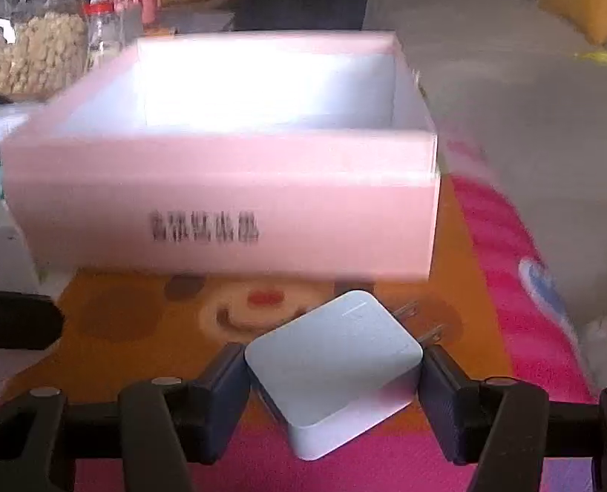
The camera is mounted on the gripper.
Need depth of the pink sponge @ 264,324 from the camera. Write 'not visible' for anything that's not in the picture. not visible
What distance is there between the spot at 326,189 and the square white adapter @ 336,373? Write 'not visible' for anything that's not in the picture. 4.4 inches.
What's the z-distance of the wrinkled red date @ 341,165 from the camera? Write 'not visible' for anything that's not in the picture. not visible
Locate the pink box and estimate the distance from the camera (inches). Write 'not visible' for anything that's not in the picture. 220,198, 9.1 inches
